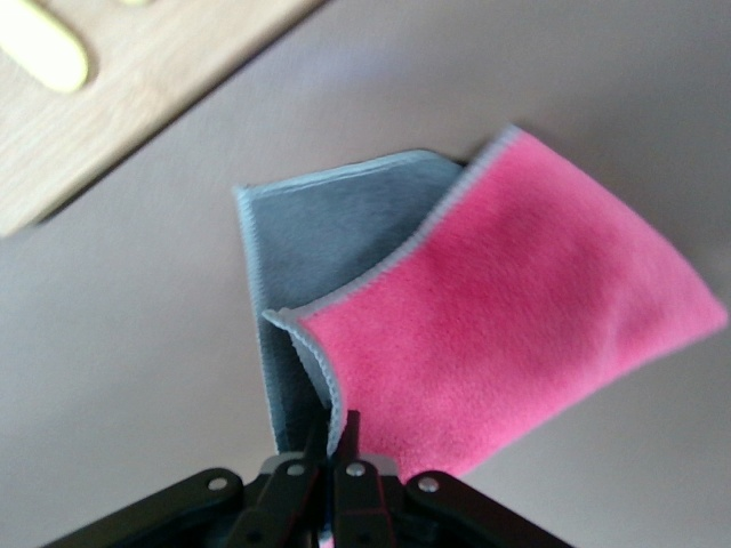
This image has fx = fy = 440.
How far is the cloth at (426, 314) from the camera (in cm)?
19.6
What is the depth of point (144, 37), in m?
0.174
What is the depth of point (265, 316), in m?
0.185
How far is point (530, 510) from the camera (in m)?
0.286
